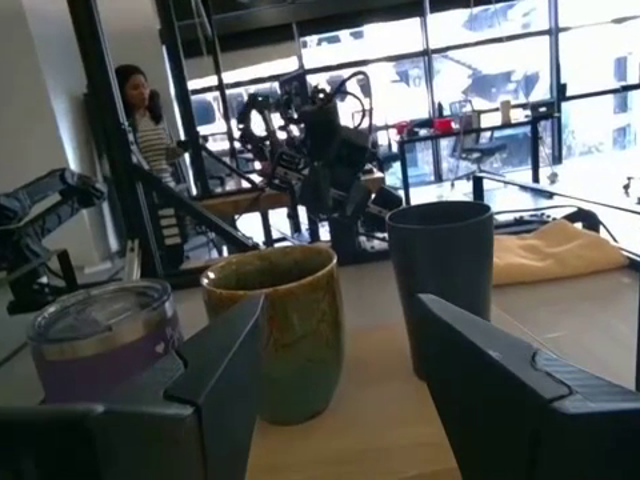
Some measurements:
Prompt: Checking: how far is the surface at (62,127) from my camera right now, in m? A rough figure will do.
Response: 4.05 m

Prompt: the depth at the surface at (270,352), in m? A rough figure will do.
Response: 0.28 m

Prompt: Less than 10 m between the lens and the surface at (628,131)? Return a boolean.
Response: True

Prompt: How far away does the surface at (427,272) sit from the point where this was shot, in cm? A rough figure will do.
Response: 30 cm

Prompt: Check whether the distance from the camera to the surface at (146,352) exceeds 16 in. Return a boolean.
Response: False

